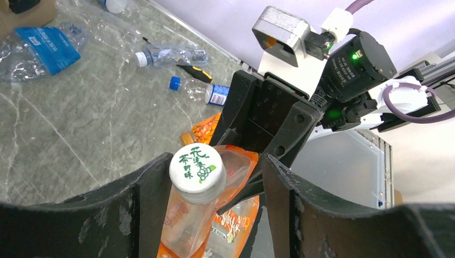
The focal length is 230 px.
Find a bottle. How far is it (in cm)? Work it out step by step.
Location: (40, 49)
Edges: (40, 27), (46, 74)
Apparent size = √((46 - 40)² + (74 - 27)²) = 47 px
True size ≈ 8.5 cm
Depth = focal length × true size / apparent size = 230 × 8.5 / 47 = 41.6 cm
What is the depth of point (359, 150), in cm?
78.8
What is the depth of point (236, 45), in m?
0.697
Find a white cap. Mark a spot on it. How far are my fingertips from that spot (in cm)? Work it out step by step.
Where the fingertips would meet: at (217, 157), depth ≈ 14.9 cm
White cap: at (196, 166), depth ≈ 12.9 cm
Forward = object depth - fingertip depth = 12.9 - 14.9 = -2.0 cm
Right of the fingertips ≈ -1.1 cm
Down from the fingertips ≈ 0.3 cm
Straight-line distance = √(forward² + right² + down²) = √((-2.0)² + (-1.1)² + 0.3²) = 2.3 cm
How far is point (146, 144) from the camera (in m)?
0.478
